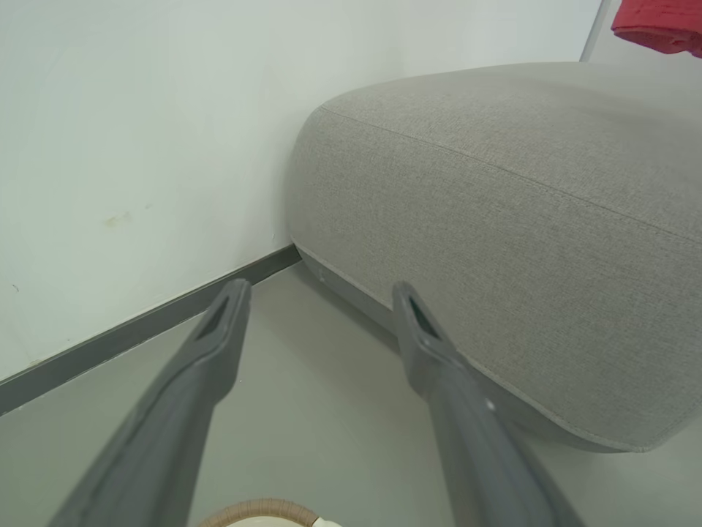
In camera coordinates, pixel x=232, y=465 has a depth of 0.39 m.
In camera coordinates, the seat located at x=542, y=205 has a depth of 0.33 m.
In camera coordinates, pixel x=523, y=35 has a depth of 1.05 m.
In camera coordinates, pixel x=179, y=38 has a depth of 0.39 m.
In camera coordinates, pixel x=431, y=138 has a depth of 0.39 m.
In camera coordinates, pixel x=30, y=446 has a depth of 0.37 m.
